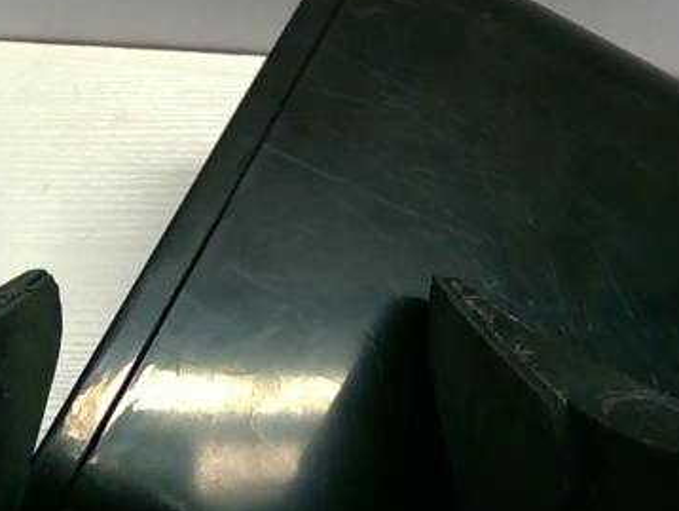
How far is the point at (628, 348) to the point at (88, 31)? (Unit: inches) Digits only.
11
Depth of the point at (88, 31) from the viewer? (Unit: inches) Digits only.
14
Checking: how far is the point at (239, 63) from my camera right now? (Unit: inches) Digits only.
15
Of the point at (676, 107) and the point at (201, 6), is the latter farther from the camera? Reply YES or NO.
YES
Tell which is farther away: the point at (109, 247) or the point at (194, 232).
point at (109, 247)
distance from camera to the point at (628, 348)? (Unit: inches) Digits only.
6
